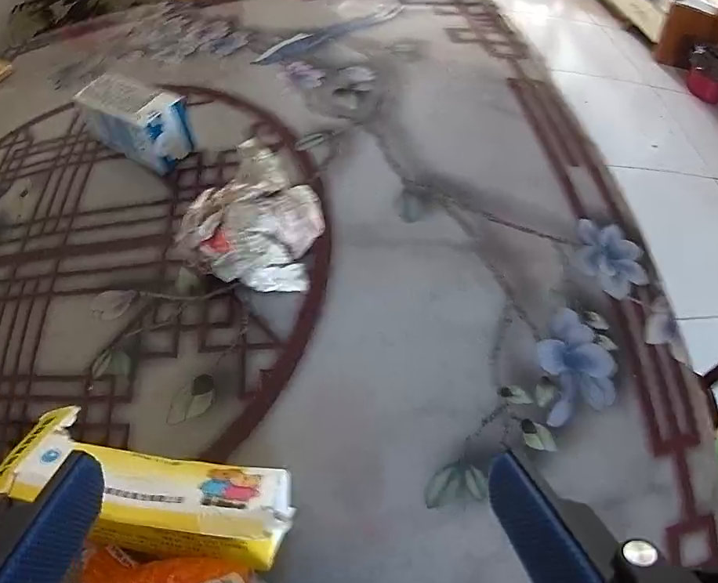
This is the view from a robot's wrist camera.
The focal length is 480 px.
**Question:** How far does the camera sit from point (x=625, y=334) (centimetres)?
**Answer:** About 27.6 cm from the camera.

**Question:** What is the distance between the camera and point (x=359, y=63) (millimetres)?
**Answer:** Estimated at 428 mm.

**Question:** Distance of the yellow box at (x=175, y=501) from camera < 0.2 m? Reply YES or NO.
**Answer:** YES.

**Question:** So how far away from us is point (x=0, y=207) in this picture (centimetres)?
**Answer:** Roughly 33.8 cm from the viewpoint.

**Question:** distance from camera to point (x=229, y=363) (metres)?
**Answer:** Somewhere near 0.264 m.

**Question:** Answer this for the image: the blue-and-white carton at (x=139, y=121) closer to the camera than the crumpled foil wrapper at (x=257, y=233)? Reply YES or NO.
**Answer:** NO.

